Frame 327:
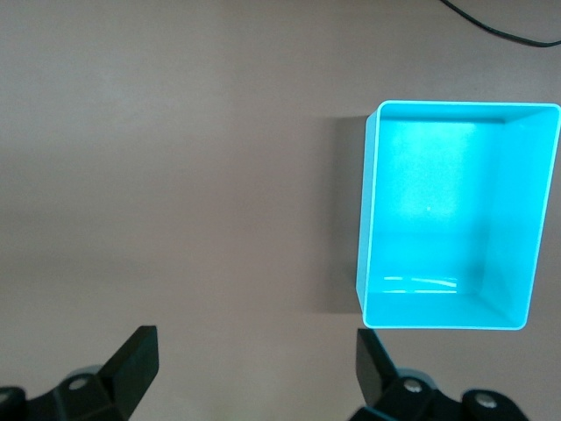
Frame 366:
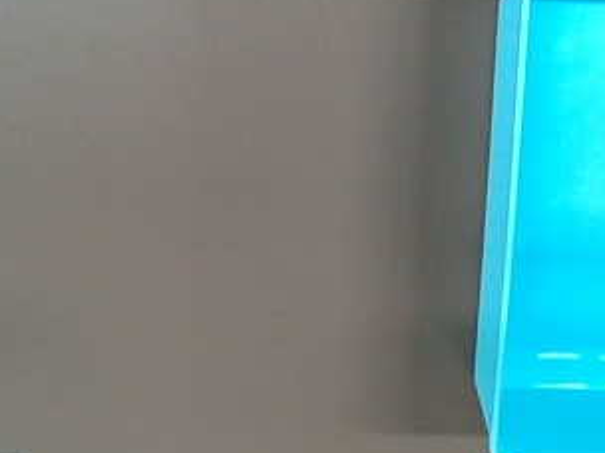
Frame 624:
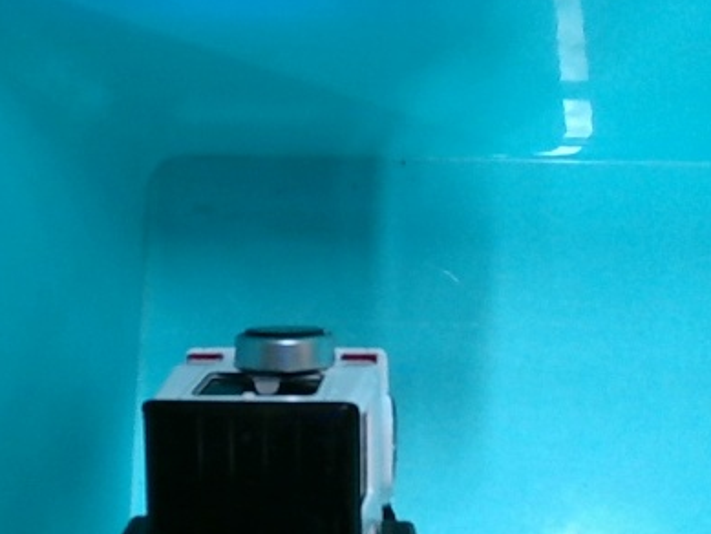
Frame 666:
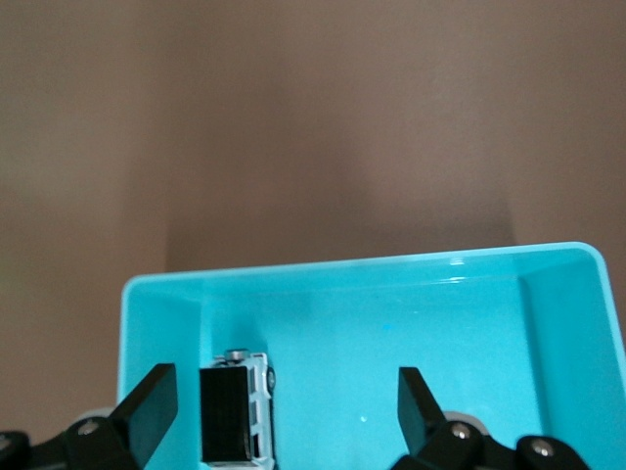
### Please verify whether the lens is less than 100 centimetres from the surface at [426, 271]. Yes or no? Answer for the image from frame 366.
Yes

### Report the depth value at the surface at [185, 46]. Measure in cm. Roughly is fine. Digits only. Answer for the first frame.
51

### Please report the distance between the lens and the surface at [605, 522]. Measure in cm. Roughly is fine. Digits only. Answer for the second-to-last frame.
18

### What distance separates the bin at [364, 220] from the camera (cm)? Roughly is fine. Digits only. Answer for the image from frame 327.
52

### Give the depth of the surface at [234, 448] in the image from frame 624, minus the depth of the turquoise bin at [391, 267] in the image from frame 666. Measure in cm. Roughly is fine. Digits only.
-13

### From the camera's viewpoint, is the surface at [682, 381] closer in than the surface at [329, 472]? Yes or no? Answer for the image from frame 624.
No

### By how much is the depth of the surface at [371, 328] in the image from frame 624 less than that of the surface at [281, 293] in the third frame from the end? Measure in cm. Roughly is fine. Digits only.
39

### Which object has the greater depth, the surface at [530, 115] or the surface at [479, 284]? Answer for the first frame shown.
surface at [479, 284]

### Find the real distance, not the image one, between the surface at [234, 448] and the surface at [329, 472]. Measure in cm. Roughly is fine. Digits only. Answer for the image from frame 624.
2

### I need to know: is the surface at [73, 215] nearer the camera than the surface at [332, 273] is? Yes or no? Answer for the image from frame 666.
No

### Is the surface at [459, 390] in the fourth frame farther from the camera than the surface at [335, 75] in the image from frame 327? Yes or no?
No

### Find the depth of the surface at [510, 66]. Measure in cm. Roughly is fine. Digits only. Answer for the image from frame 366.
49

